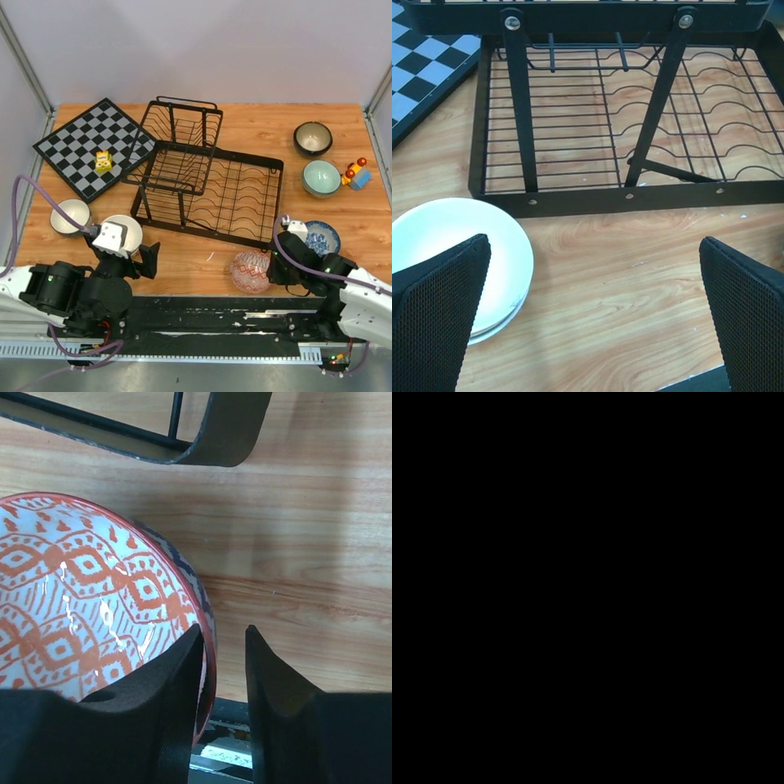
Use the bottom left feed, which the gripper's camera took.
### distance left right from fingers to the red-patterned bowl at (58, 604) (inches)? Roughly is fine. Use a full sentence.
Centering the tool tip on the red-patterned bowl at (58, 604) calls for a sideways translation of 3 in left.

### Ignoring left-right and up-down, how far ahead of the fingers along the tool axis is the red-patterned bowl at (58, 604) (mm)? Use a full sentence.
For the fingertips to be even with the red-patterned bowl at (58, 604), the arm must advance 21 mm.

